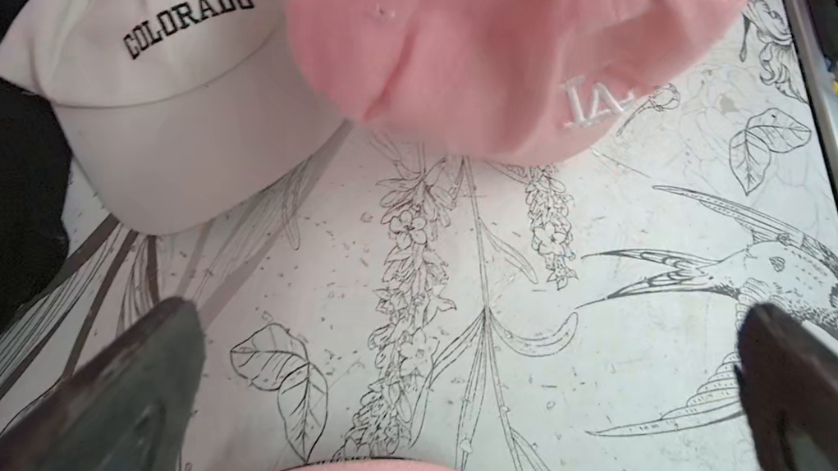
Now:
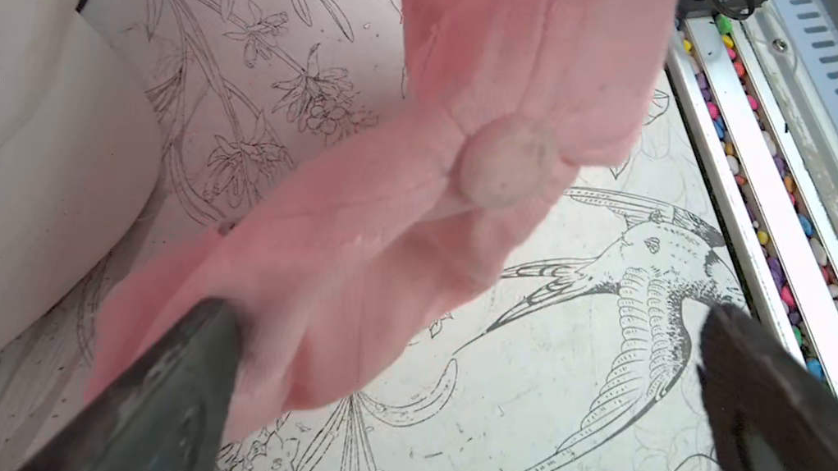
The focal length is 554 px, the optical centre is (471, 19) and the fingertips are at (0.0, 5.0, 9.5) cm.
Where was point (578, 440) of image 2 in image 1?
[682, 414]
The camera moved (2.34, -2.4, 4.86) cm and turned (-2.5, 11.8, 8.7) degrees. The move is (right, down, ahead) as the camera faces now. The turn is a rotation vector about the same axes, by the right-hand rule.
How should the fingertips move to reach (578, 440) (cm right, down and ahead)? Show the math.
Same point in image 1: (682, 414)
Lens distortion: small
With the camera's turn undone = (682, 414) rotated by (2.5, -11.8, -8.7) degrees = (605, 331)
Shift in y = 331 − 440 = -109 px
Pixels from centre = 331 − 19 = 312 px
Depth = (focal length × move down − pixels from centre × move ahead) ÷ shift = (554 × (-2.4) − 312 × 4.86) ÷ (-109) = (-1329.6 − 1516.32) ÷ (-109) = -2845.92 ÷ (-109) = 26.1 cm
Right of the camera ≈ 5.1 cm
Down from the camera ≈ 18.6 cm
From the fingertips = (right, down, depth) − fingertips = (5.1, 18.6, 26.1) − (0.0, 5.0, 9.5) = (5.1, 13.6, 16.6) cm
Between the fingers? no
